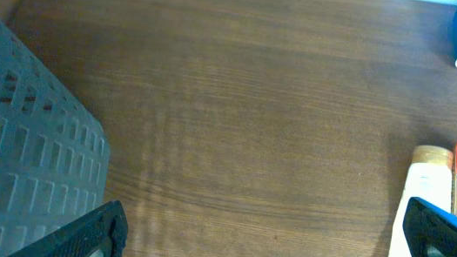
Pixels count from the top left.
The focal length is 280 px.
[request] Tell me how much farther the gripper must advance to line up with the grey crate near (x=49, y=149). Roughly is fine.
[reply] 15 cm
[request] What's the lateral misalignment of the grey crate relative to the jaws? Roughly is fine.
[reply] Left: 21 cm
